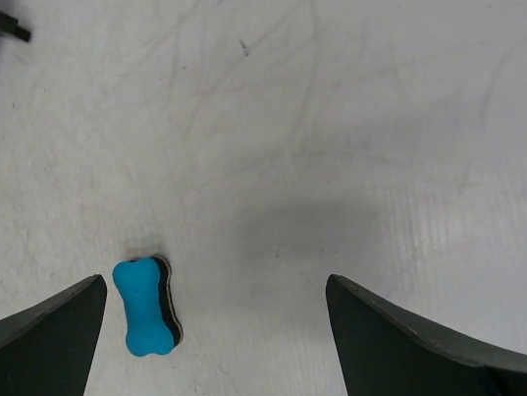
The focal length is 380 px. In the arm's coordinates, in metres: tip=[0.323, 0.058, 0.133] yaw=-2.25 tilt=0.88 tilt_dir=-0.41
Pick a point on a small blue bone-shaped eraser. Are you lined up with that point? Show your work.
Small blue bone-shaped eraser: at (141, 280)
Spot straight below the gripper: (271, 258)
Gap right in the picture ≈ -0.089 m
Gap up in the picture ≈ -0.017 m
Picture right, in the arm's axes = (cos(yaw), sin(yaw)) = (cos(-2.25), sin(-2.25)) = (-0.628, -0.778)
Picture up, in the arm's axes = (-sin(yaw), cos(yaw)) = (0.778, -0.628)
Move = gap right · picture right + gap up · picture up = -0.089 · (-0.628, -0.778) + (-0.017) · (0.778, -0.628) = (0.043, 0.080) m
Target = tip + move = (0.323, 0.058) + (0.043, 0.080) = (0.366, 0.138) m
Length of the move = √(0.043² + 0.080²) = 0.091 m
Lined up (within 0.02 m)? 0.091 ≥ 0.02, so no
